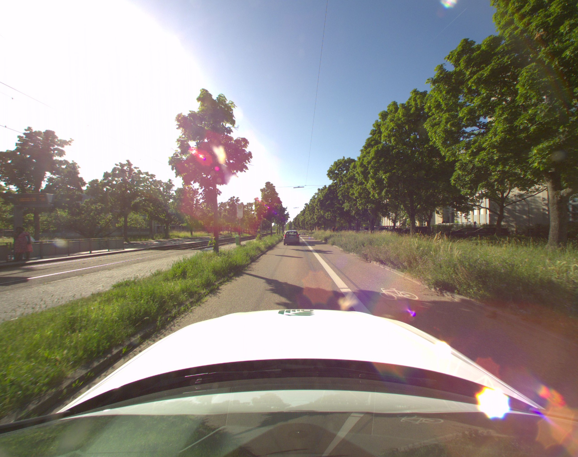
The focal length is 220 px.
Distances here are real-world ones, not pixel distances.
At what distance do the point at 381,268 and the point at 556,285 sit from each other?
16.7 ft

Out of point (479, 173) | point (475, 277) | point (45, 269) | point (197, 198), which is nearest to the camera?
point (475, 277)

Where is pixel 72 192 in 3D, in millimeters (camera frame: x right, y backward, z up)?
(-24998, -24530, 3857)

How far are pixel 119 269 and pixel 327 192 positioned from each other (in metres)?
37.9

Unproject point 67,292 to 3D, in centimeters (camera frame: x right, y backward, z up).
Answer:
(-520, -500, -149)

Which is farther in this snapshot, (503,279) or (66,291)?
(66,291)

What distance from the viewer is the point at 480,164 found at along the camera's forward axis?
866 centimetres

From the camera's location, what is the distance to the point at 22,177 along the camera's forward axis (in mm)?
20959

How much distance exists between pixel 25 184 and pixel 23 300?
27394mm

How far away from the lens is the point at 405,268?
6.86 meters

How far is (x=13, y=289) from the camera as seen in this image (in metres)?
5.87

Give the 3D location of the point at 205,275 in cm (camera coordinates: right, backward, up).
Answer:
(-245, -605, -133)

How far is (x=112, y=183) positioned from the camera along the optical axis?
114 ft

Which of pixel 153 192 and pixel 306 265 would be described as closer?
pixel 306 265

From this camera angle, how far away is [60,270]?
878 centimetres

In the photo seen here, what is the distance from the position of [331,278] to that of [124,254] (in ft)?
49.5

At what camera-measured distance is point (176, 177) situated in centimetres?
1005

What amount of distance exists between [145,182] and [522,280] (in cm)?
4547

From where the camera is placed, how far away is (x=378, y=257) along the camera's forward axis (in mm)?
8139

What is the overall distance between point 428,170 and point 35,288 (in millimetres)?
20694

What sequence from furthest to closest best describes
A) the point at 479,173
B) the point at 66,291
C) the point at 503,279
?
the point at 479,173
the point at 66,291
the point at 503,279

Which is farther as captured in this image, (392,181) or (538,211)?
(538,211)

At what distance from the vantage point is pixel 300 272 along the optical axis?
788cm
